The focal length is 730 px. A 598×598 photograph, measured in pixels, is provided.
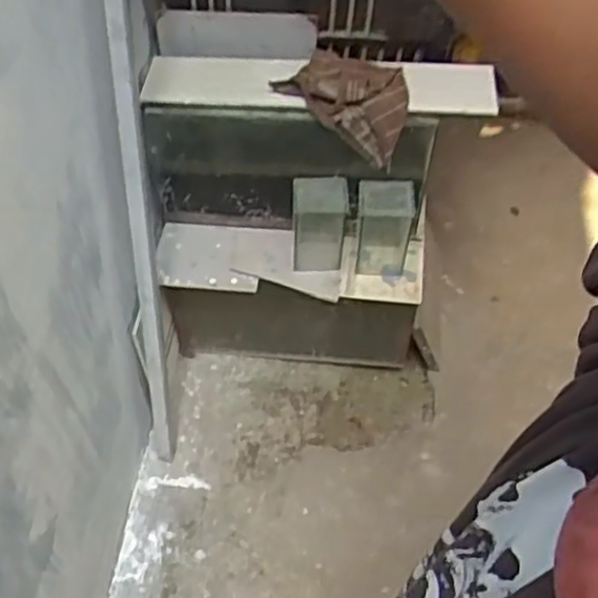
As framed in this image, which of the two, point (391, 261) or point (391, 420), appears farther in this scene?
point (391, 420)

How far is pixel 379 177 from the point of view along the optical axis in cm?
155.4

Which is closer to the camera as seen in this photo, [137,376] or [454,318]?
[137,376]

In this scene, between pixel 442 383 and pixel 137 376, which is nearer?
pixel 137 376

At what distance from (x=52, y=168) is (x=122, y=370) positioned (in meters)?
0.51

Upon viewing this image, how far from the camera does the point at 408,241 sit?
1697 millimetres

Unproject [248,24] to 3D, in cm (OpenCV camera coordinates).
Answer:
(-10.5, -54.2, 150.1)

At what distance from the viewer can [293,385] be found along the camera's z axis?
1.87 m

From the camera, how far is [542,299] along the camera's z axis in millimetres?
2153

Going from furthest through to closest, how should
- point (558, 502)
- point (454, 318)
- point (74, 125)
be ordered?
point (454, 318), point (74, 125), point (558, 502)

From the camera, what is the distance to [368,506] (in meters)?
1.69

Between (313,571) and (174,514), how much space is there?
339 mm

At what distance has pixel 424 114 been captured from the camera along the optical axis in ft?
5.04

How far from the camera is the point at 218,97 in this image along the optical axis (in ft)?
4.88

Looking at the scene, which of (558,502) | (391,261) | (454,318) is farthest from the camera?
(454,318)

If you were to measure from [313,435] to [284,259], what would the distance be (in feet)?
1.51

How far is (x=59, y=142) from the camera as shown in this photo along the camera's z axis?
42.54 inches

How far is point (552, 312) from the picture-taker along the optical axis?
2.13 meters

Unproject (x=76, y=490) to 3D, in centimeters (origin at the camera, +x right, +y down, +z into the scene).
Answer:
(-40.9, 35.1, 128.0)

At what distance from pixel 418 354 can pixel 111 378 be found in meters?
0.85

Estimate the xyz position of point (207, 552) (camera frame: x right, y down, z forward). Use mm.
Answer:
(-206, 571, 1589)

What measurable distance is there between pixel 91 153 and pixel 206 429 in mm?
822

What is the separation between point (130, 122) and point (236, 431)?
0.80 m
